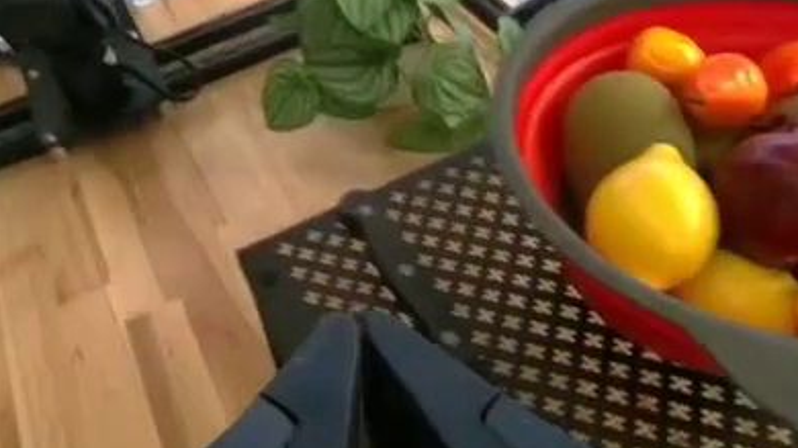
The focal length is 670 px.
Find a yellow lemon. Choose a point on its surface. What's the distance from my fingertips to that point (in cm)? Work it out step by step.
Where the fingertips would meet: at (368, 335), depth: about 10.9 cm
Yellow lemon: at (651, 215), depth: about 23.3 cm
Forward = object depth - fingertip depth = 23.3 - 10.9 = 12.4 cm
Right of the fingertips: about 11.2 cm
Down from the fingertips: about -2.1 cm
Distance = sqrt(forward^2 + right^2 + down^2) = sqrt(12.4^2 + 11.2^2 + (-2.1)^2) = 16.8 cm
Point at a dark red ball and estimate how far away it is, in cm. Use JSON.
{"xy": [786, 178], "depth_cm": 22.1}
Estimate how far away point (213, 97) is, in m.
0.63
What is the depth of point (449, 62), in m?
0.49
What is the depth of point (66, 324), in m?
0.50
